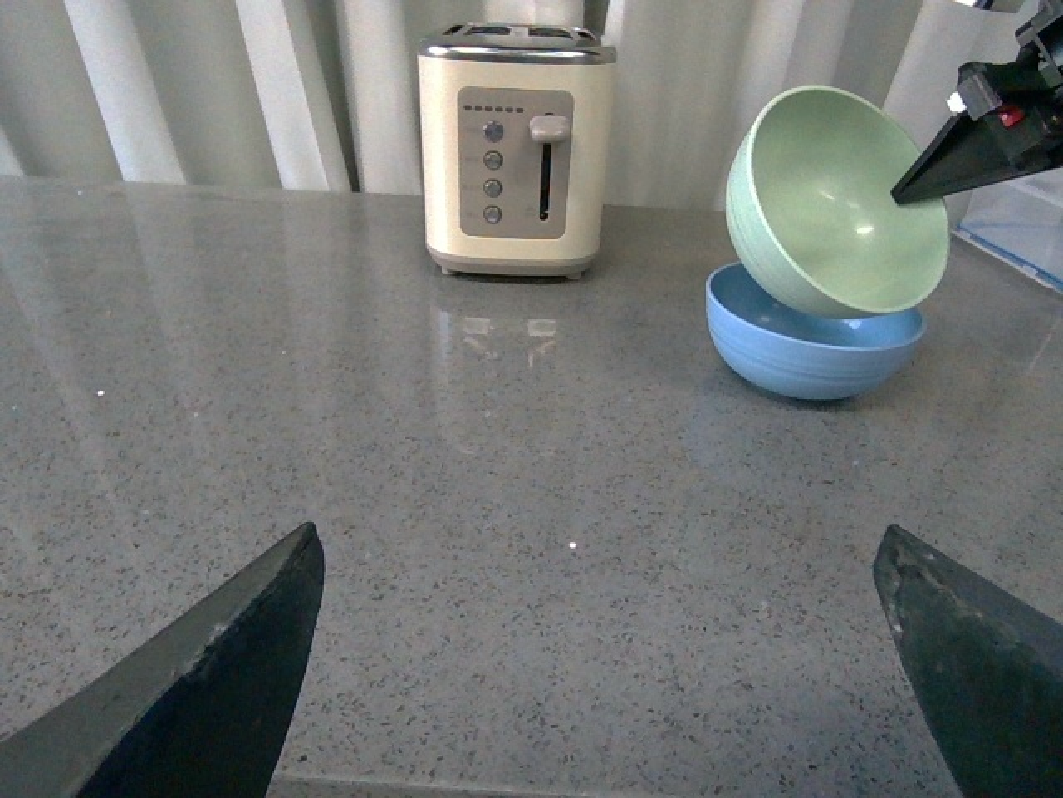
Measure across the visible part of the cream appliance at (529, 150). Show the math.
Real size ≈ 14.2 cm
Edge pixels: (422, 146), (604, 153)
Apparent size = sqrt((604 - 422)^2 + (153 - 146)^2) = 182 px
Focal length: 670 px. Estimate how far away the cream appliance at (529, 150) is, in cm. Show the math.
Depth = focal length * real size / apparent size = 670 * 14.2 / 182 = 52.3 cm
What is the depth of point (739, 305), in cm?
48.1
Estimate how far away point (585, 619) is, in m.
0.27
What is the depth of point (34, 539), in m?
0.30
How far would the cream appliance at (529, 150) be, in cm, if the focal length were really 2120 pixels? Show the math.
Depth = focal length * real size / apparent size = 2120 * 14.2 / 182 = 165.4 cm
